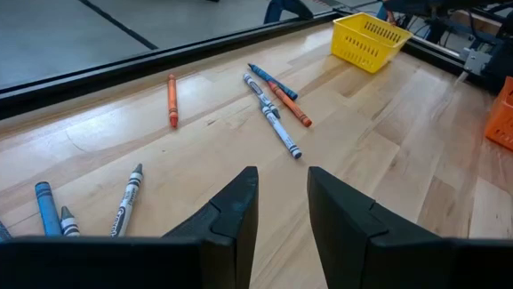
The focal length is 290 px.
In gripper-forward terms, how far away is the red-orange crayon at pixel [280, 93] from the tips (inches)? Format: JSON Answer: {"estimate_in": 10.4}
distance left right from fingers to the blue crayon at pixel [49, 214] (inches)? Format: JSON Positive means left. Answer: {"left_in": 5.7}
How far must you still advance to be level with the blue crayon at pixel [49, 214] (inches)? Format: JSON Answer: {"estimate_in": 2.2}
